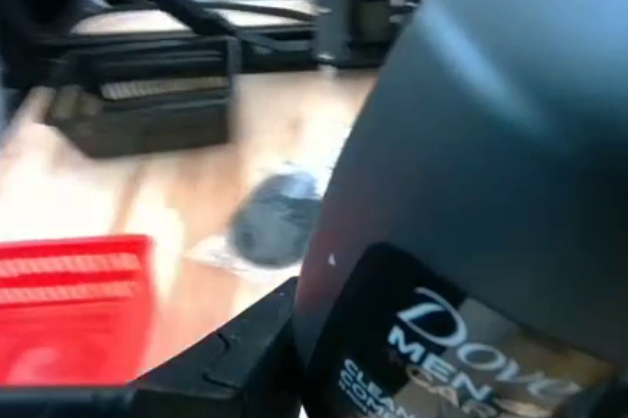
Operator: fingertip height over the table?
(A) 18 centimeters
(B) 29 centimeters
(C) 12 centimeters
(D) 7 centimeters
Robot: (A)
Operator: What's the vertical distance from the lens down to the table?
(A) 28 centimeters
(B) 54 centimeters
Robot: (A)
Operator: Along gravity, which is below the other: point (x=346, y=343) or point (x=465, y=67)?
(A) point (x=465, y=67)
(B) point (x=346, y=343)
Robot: (B)
